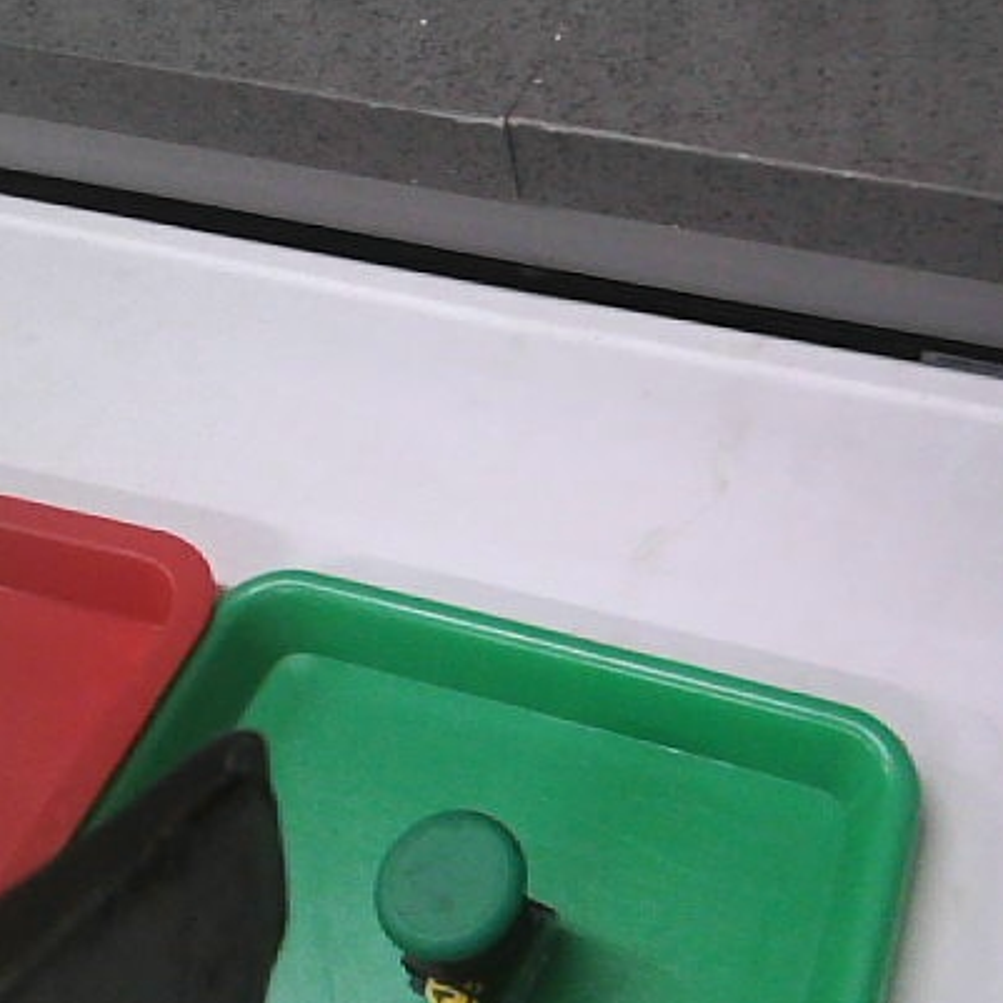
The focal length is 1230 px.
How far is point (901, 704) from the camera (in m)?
0.43
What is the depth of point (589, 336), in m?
0.55
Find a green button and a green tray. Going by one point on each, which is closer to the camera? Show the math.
Green button: at (453, 881), depth ≈ 31.3 cm
Green tray: at (714, 826), depth ≈ 40.2 cm
Compare the depths: 31.3 < 40.2
Answer: green button
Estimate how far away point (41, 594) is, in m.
0.46
